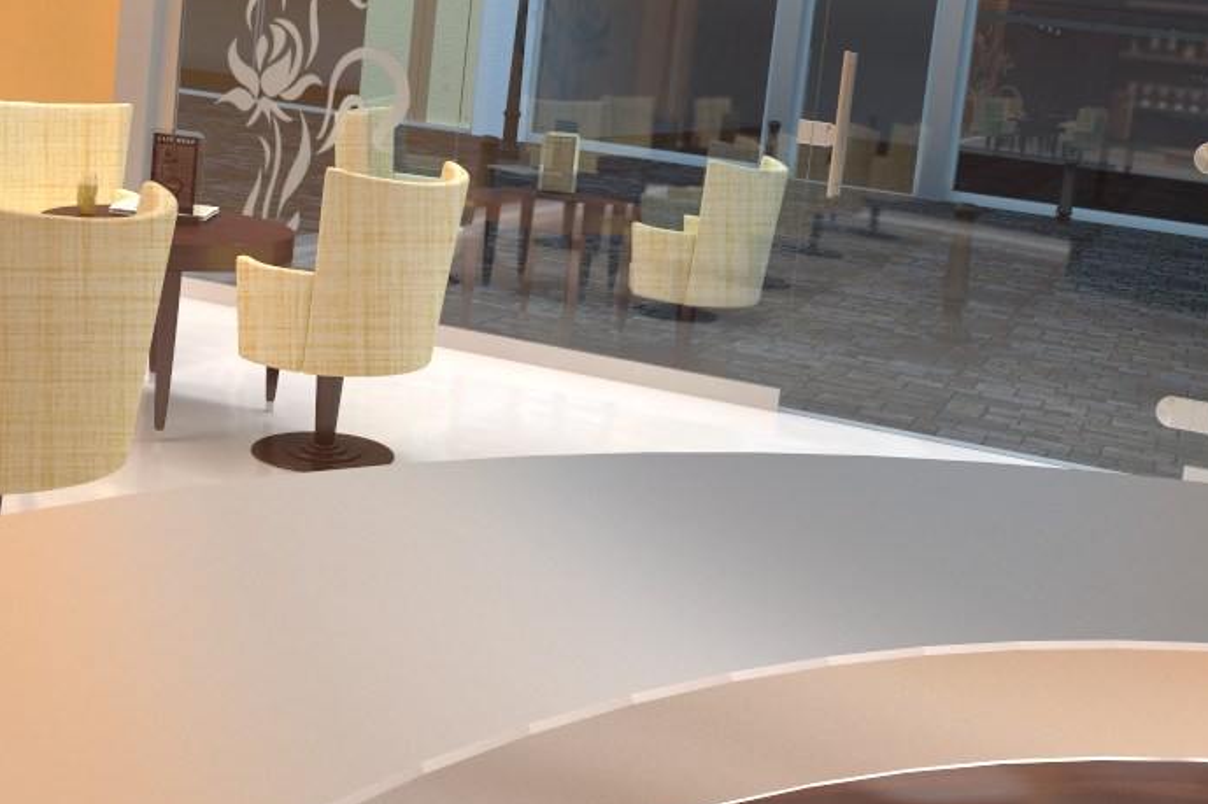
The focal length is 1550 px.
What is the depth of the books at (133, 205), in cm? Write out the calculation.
Edge pixels: (109, 205), (218, 214)
Physical size ≈ 40.1 cm
Apparent size = √((218 − 109)² + (214 − 205)²) = 109 px
Distance from the camera = focal length × physical size ÷ apparent size = 1550 × 40.1 ÷ 109 = 570.2 cm
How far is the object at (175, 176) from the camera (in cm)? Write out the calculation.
Edge pixels: (189, 132), (181, 214)
Physical size ≈ 29.0 cm
Apparent size = √((189 − 181)² + (214 − 132)²) = 82 px
Distance from the camera = focal length × physical size ÷ apparent size = 1550 × 29.0 ÷ 82 = 548.2 cm
